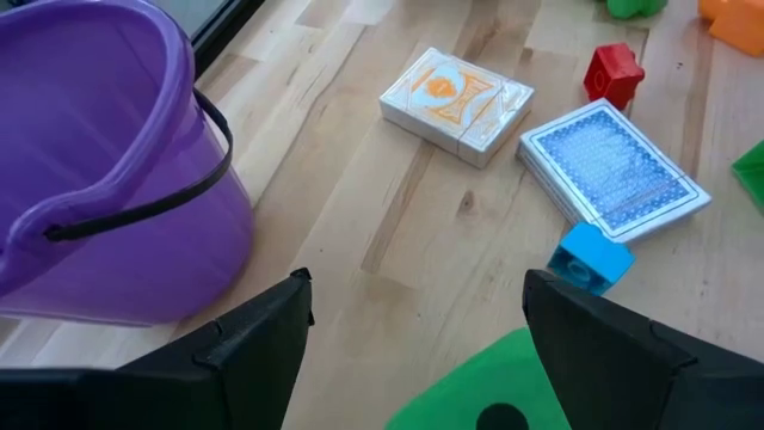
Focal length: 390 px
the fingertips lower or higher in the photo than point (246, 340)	Higher
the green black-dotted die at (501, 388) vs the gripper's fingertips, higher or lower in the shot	Lower
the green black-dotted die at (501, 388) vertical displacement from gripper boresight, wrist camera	Down: 44 mm
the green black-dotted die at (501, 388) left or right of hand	Right
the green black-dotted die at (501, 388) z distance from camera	131 mm
